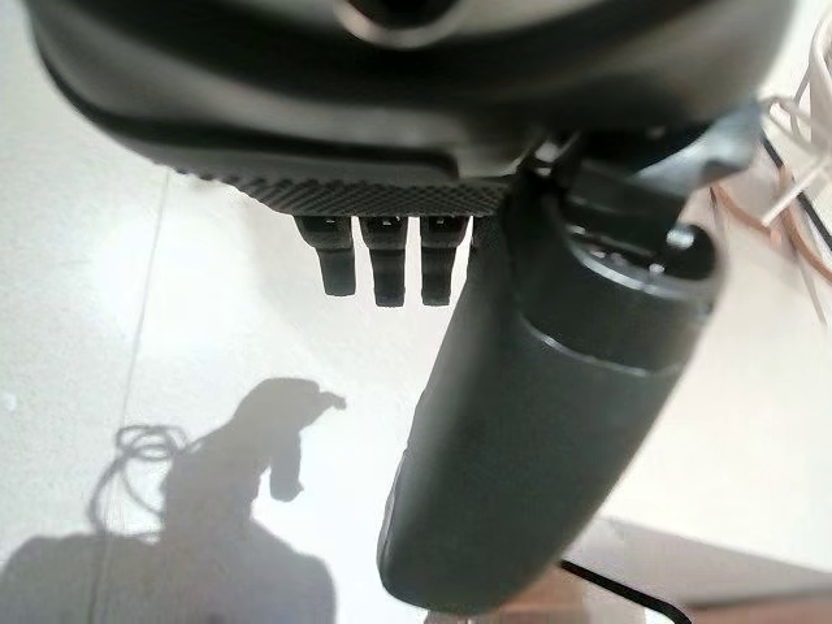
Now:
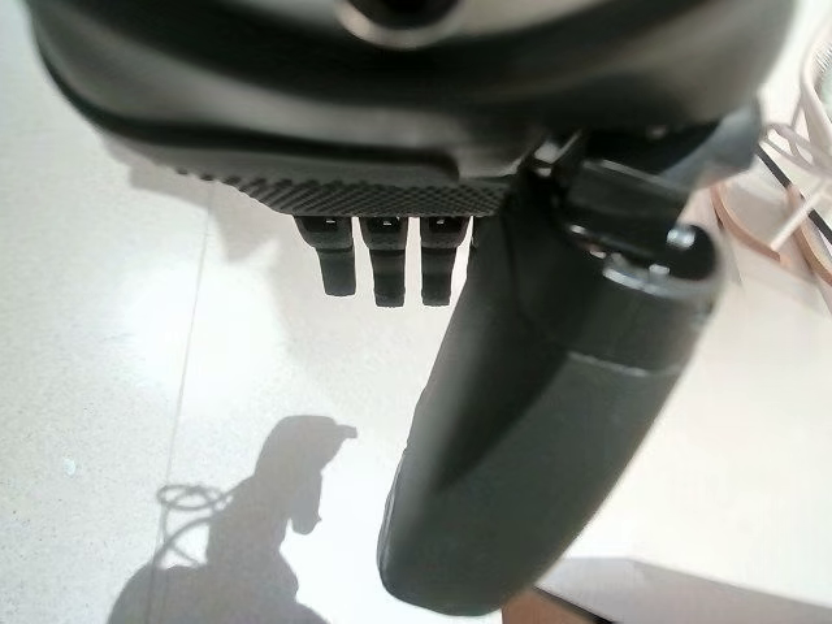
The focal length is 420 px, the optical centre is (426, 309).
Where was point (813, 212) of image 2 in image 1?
[801, 194]
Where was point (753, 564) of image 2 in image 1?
[717, 529]
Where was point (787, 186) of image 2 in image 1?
[779, 167]
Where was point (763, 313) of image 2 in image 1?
[747, 290]
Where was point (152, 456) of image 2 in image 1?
[106, 395]
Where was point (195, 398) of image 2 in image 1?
[156, 336]
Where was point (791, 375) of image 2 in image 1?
[767, 351]
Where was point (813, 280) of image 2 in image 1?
[796, 261]
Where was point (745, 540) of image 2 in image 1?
[712, 506]
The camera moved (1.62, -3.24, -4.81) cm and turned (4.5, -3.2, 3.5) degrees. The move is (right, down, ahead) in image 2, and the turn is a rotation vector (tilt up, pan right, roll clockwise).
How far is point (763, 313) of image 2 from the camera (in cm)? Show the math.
Same point in image 1: (747, 290)
Lens distortion: small
Corrected for the turn = (747, 290) rotated by (-4.5, 3.2, -3.5) degrees = (784, 302)
Parallax in x = 784 - 763 = 21 px
Pixels from centre = 784 - 426 = 358 px
Depth = (focal length * move right - pixels from centre * move ahead) / parallax = (420 * 1.62 - 358 * (-4.81)) / 21 = (680.4 - (-1721.98)) / 21 = 2402.38 / 21 = 114.4 cm
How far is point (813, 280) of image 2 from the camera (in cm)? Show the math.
Same point in image 1: (796, 261)
Lens distortion: small
Corrected for the turn = (796, 261) rotated by (-4.5, 3.2, -3.5) degrees = (834, 268)
Parallax in x = 834 - 813 = 21 px
Pixels from centre = 834 - 426 = 408 px
Depth = (focal length * move right - pixels from centre * move ahead) / parallax = (420 * 1.62 - 408 * (-4.81)) / 21 = (680.4 - (-1962.48)) / 21 = 2642.88 / 21 = 125.9 cm
